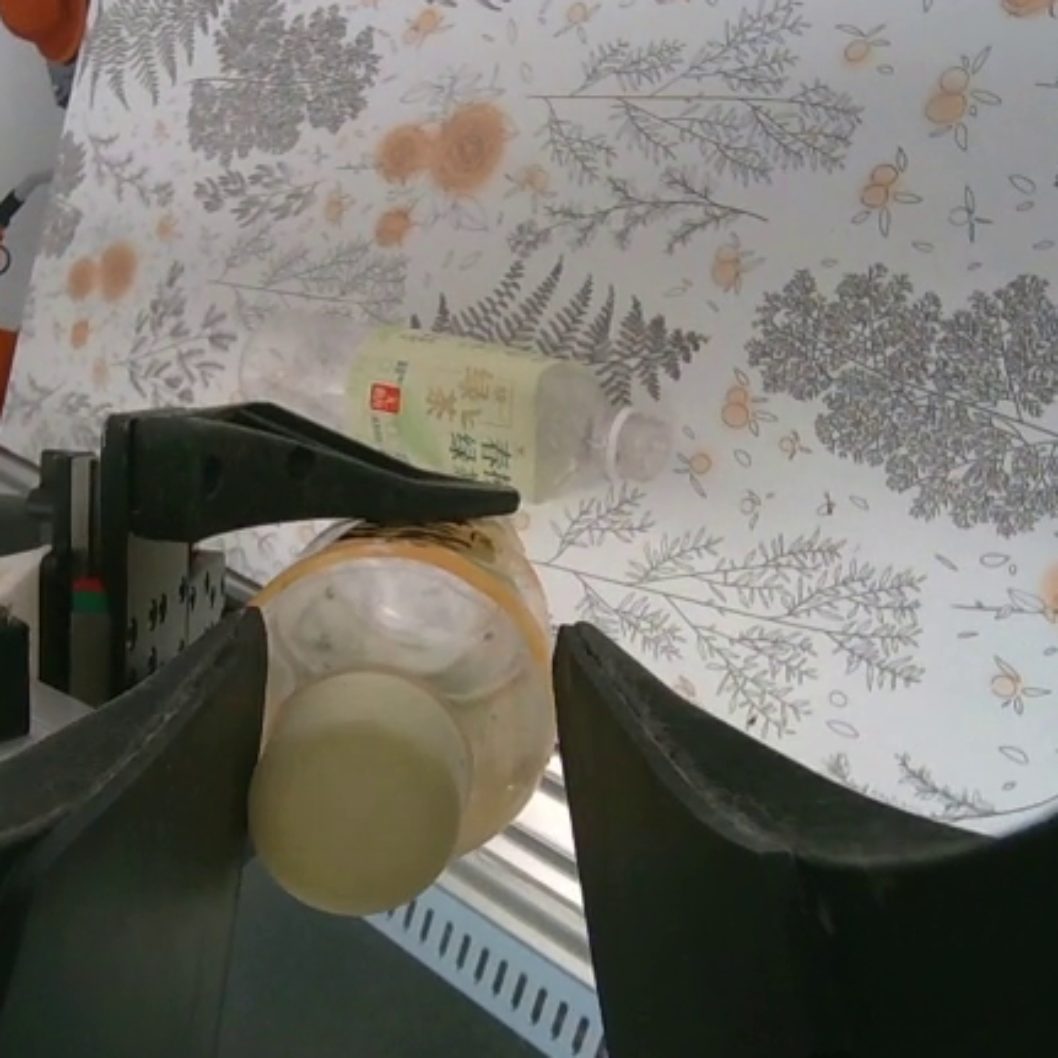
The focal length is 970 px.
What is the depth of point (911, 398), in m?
0.355
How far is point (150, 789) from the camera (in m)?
0.085
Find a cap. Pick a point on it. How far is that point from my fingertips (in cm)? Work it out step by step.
Where the fingertips would meet: pixel (408, 638), depth: about 14.9 cm
Cap: pixel (362, 774), depth: about 13.0 cm
Forward = object depth - fingertip depth = 13.0 - 14.9 = -1.9 cm
Right of the fingertips: about -0.6 cm
Down from the fingertips: about 1.6 cm
Straight-line distance = sqrt(forward^2 + right^2 + down^2) = sqrt((-1.9)^2 + (-0.6)^2 + 1.6^2) = 2.6 cm
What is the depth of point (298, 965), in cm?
52.4
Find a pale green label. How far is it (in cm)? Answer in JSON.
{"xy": [440, 401], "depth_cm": 41.3}
